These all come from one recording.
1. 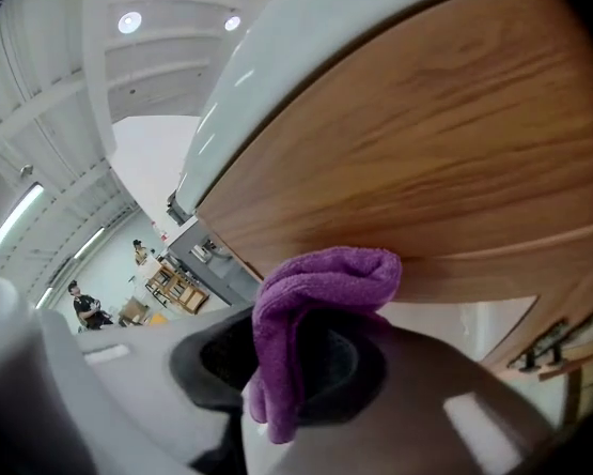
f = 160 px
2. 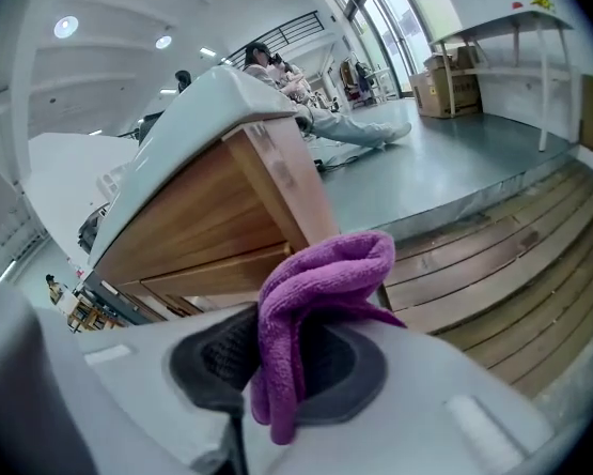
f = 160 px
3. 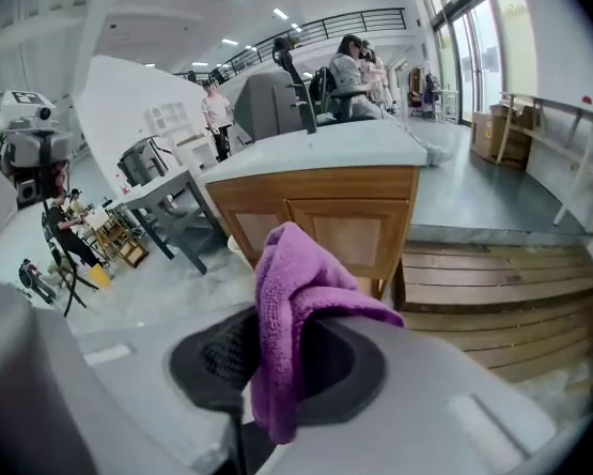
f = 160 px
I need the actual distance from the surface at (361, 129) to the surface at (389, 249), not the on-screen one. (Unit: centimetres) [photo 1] 6.1 centimeters
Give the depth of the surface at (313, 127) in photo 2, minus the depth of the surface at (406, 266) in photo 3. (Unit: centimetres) 26.0 centimeters
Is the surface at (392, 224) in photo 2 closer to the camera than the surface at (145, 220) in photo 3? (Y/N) Y
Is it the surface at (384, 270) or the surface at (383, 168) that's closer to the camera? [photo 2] the surface at (384, 270)
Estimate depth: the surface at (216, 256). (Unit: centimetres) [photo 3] 138.2 centimeters
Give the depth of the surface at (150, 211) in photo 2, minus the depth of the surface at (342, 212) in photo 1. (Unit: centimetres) 3.8 centimeters
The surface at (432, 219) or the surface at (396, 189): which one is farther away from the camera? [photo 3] the surface at (432, 219)
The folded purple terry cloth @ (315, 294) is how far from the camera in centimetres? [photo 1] 7.5 centimeters
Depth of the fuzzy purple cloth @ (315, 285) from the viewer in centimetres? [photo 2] 7.7 centimeters
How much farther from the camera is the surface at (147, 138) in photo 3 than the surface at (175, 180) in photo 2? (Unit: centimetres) 149.6 centimeters
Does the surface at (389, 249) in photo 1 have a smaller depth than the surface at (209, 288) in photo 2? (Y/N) Y
